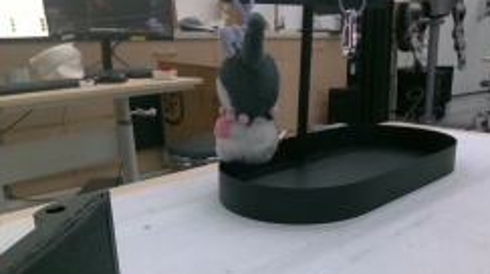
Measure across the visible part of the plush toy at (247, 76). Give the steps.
True size ~ 12.7 cm
Endpoints: (245, 162), (250, 15)
Size in the image = sqrt((250 - 245)**2 + (162 - 15)**2) = 147 px
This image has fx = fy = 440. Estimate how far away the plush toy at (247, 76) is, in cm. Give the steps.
Distance = focal length * true size / size in the image = 440 * 12.7 / 147 = 38.0 cm
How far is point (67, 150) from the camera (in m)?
1.889
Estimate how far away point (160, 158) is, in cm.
249.8
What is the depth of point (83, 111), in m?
2.307
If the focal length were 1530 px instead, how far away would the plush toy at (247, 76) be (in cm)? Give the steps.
Distance = focal length * true size / size in the image = 1530 * 12.7 / 147 = 132.2 cm
